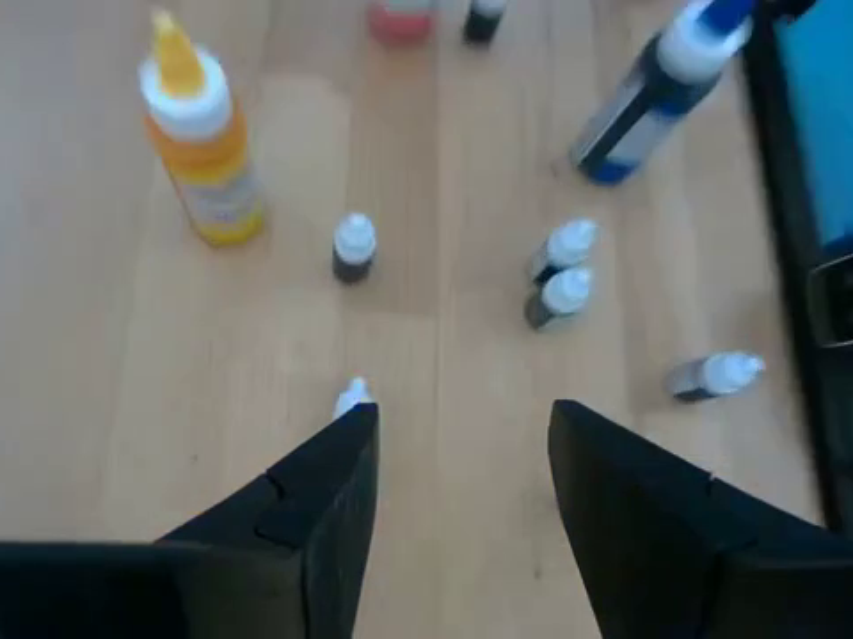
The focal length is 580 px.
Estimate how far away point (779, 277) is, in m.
0.323
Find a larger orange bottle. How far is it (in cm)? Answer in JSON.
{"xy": [205, 144], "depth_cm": 20.5}
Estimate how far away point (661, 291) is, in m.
0.309
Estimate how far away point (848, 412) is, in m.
0.289
